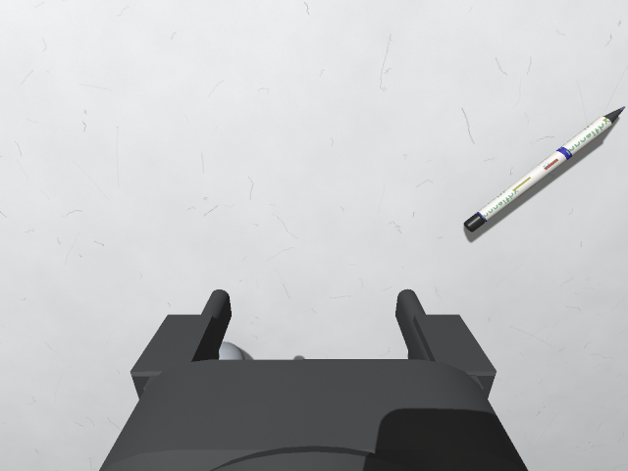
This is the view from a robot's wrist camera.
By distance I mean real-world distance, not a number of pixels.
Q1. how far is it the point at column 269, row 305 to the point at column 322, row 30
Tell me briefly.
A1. Best guess: 18.2 centimeters.

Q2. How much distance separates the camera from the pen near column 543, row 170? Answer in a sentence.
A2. The pen near column 543, row 170 sits about 19.7 centimeters away.

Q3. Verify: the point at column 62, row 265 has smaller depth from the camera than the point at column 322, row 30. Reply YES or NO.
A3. NO.

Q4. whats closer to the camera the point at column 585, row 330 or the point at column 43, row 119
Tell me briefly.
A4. the point at column 43, row 119

